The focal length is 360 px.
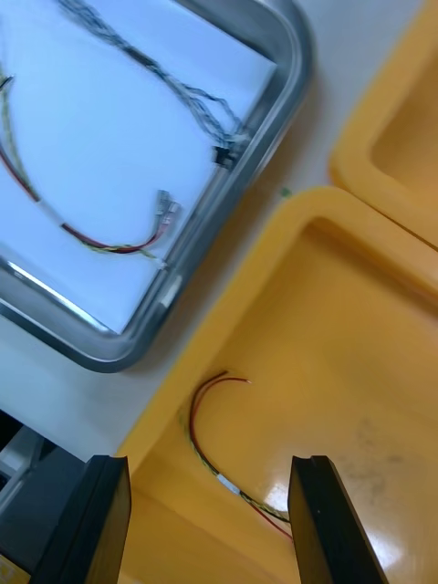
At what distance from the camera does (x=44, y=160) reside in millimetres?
253

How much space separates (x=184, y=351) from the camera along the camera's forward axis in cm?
20.4

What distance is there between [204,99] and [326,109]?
7.7 centimetres

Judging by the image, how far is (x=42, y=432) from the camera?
316mm

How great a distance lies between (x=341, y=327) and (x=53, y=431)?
257 mm

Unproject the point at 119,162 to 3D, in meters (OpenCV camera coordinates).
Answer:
(-0.063, -0.088, 0.246)

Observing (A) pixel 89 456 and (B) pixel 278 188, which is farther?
(A) pixel 89 456

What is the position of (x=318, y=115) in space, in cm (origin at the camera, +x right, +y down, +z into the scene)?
(6.8, -11.1, 22.5)

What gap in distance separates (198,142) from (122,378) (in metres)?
0.187

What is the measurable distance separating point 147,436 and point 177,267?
108mm

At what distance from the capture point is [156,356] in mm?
281

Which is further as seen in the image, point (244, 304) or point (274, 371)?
point (274, 371)

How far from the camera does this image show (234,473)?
294 millimetres

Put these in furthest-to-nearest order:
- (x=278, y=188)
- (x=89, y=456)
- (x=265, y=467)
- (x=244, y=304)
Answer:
(x=89, y=456), (x=265, y=467), (x=278, y=188), (x=244, y=304)

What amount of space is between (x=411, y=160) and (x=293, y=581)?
352 mm

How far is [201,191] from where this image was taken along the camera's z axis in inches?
9.55

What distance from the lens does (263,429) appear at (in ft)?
0.919

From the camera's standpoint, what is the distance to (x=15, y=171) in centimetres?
25.7

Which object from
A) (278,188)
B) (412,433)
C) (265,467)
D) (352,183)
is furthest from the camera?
(265,467)

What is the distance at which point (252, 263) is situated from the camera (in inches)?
7.27

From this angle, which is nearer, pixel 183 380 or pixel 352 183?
pixel 352 183

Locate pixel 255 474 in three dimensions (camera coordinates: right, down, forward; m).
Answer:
(0.036, 0.148, 0.291)

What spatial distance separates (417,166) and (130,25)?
0.660 feet
